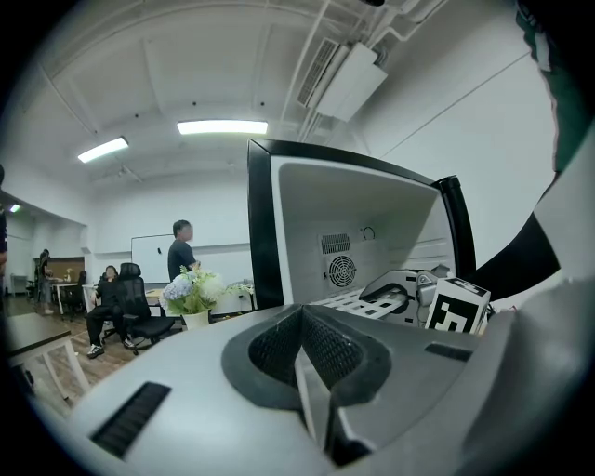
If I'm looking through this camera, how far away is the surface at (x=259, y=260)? about 106 mm
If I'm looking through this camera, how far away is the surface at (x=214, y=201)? about 2567 mm
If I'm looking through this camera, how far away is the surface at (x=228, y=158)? about 2421 mm
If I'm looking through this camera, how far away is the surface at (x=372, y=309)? about 192 mm
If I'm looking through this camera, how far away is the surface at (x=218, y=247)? about 2561 mm
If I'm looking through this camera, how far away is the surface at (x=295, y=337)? about 90 mm
